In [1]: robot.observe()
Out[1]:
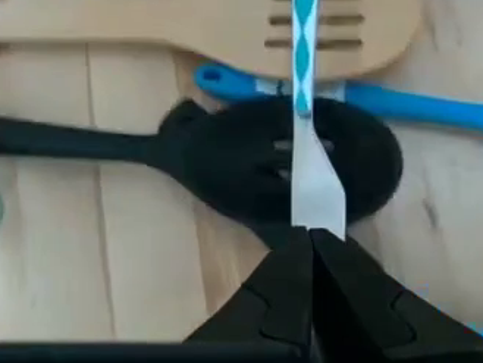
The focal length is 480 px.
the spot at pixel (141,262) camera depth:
22.3 cm
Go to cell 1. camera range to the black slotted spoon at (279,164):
18.9 cm
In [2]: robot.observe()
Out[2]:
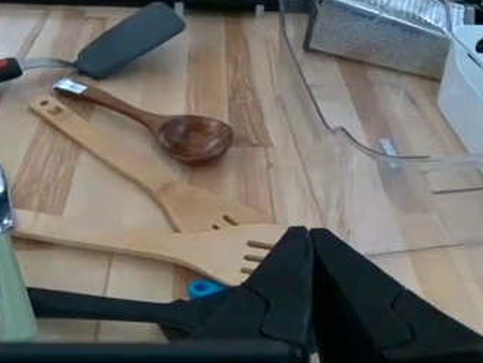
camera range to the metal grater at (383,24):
52.0 cm
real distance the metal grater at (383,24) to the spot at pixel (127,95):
29.1 cm
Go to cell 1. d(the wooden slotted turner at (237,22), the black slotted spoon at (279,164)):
7.0 cm
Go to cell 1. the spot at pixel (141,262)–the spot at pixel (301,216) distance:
9.3 cm
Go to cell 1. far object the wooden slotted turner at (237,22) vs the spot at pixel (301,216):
the wooden slotted turner at (237,22)
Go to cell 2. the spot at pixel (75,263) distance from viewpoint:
34.2 cm
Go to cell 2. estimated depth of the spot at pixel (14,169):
40.7 cm
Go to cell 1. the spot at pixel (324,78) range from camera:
19.8 cm
